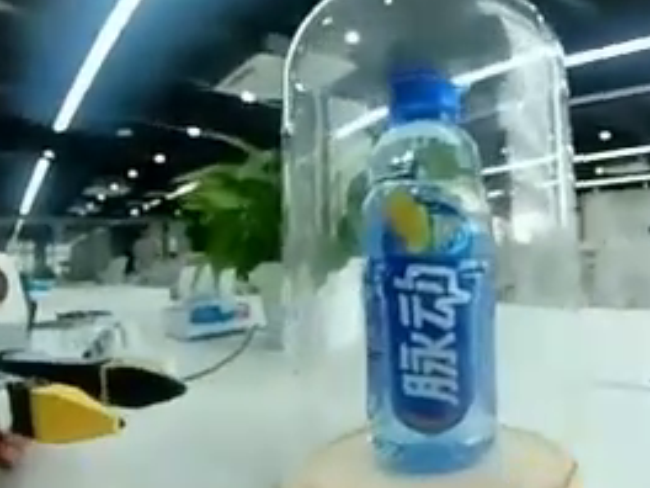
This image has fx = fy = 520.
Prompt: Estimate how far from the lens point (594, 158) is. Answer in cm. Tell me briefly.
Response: Point (594, 158) appears at a camera distance of 487 centimetres.

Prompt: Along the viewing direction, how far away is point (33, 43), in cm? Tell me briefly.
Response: From the lens, point (33, 43) is about 353 centimetres away.

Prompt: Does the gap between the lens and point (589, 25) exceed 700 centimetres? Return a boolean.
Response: False

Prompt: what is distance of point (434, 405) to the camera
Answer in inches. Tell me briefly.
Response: From the lens, point (434, 405) is about 10 inches away.

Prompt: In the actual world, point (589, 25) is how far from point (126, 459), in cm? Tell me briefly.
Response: Point (589, 25) and point (126, 459) sit about 413 centimetres from each other.

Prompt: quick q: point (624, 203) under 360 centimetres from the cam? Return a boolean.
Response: False

